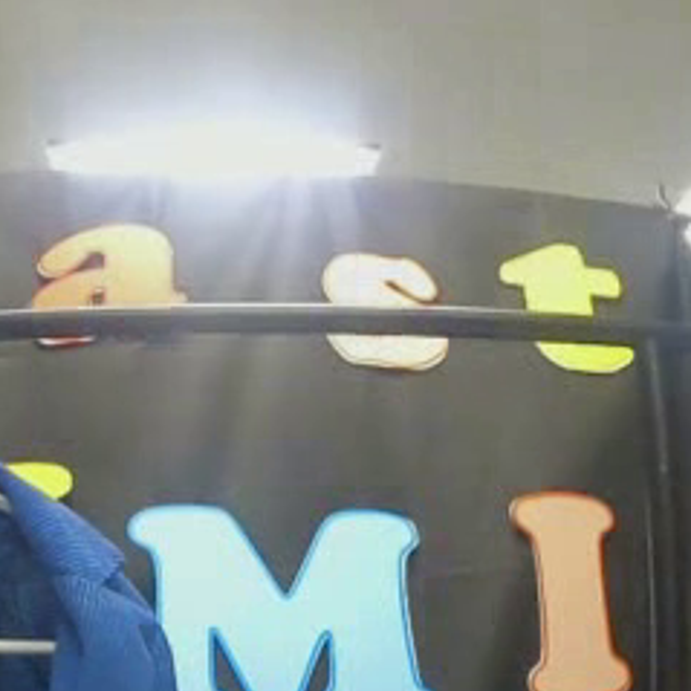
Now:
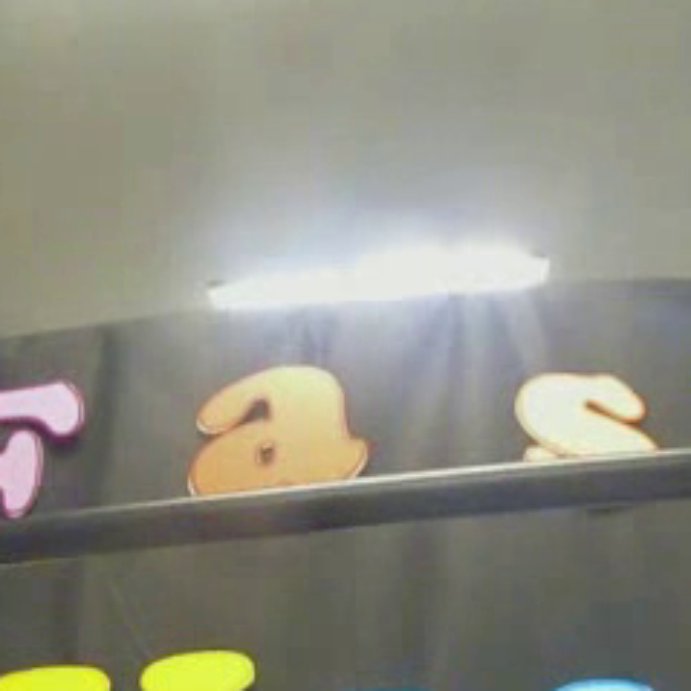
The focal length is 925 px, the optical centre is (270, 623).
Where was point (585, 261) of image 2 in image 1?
[410, 164]
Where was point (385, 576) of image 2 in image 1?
[193, 408]
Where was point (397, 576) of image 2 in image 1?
[203, 409]
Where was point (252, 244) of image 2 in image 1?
[98, 111]
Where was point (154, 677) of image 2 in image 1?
out of view
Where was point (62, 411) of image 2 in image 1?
out of view
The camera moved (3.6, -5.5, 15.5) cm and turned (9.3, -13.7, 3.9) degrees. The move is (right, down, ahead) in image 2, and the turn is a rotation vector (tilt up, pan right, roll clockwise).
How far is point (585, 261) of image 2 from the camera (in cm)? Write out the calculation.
Same point in image 1: (410, 164)
Lens distortion: too large to triangulate
Depth ≈ 261.6 cm
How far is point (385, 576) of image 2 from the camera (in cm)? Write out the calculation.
Same point in image 1: (193, 408)
Lens distortion: too large to triangulate
Depth ≈ 102.3 cm
